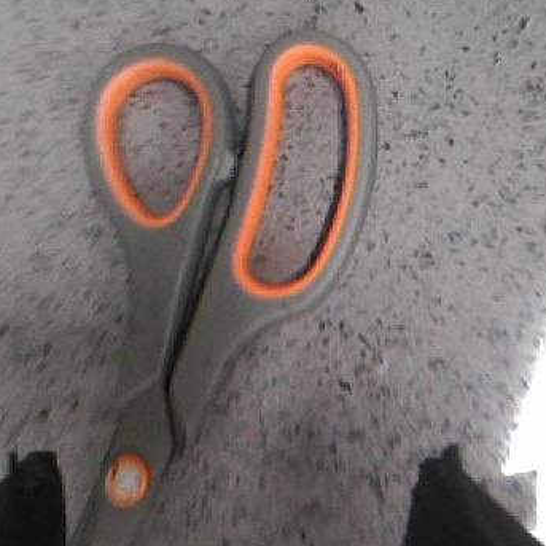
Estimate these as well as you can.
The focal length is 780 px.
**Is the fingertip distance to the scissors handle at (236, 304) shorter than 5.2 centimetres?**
No

